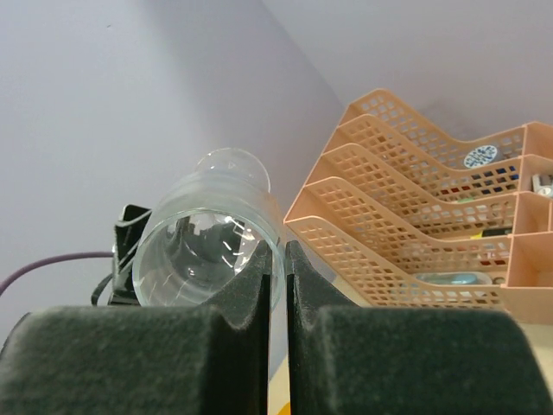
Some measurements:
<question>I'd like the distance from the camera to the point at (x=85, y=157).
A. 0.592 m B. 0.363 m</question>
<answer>A</answer>
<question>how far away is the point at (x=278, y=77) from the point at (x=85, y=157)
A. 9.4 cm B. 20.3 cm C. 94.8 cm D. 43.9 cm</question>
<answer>D</answer>
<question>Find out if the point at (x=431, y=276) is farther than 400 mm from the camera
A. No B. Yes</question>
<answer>B</answer>
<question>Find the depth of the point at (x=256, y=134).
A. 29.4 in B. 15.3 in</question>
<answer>A</answer>
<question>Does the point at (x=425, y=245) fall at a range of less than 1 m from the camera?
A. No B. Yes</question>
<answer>B</answer>
